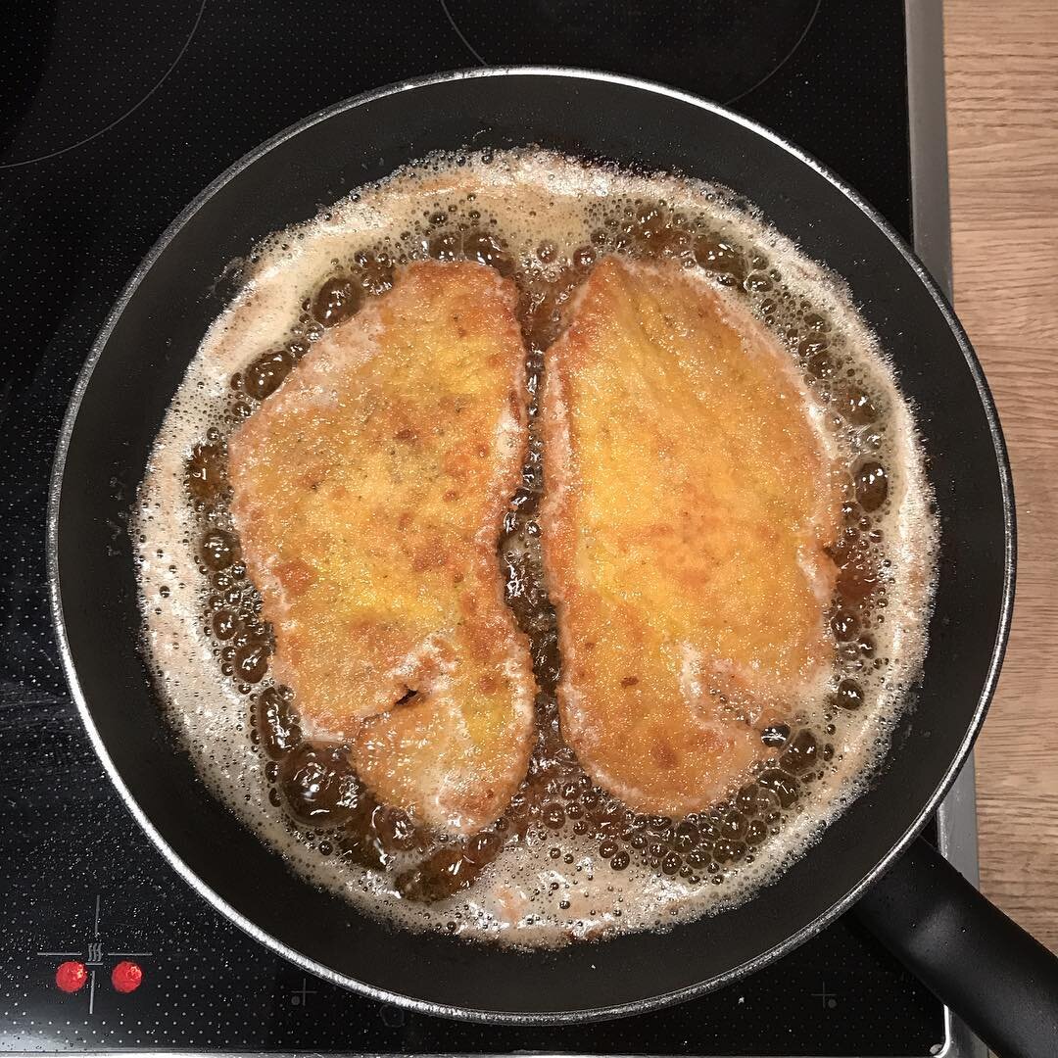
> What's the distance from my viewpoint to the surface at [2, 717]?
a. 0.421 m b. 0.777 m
a
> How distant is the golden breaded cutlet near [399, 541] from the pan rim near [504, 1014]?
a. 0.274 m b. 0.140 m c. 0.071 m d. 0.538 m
b
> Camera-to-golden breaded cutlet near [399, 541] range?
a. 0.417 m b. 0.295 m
a
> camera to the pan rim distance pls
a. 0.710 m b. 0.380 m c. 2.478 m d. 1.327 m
b
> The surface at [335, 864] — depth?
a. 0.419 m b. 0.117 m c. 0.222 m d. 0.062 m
a
